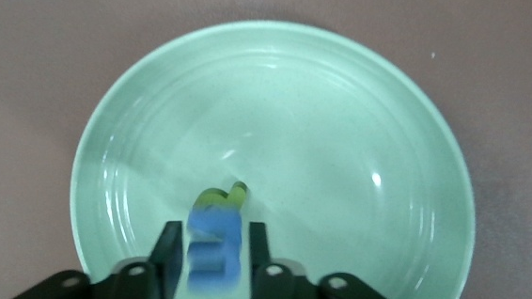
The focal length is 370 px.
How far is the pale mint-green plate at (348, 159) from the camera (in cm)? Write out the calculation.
Actual span ≈ 18.5 cm
Edge pixels: (83, 135), (471, 193)
Apparent span = √((471 − 83)² + (193 − 135)²) = 392 px
Depth = focal length × actual span / apparent span = 370 × 18.5 / 392 = 17.5 cm
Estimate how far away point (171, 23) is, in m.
0.194
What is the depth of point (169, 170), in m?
0.203
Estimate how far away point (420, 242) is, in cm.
18.2
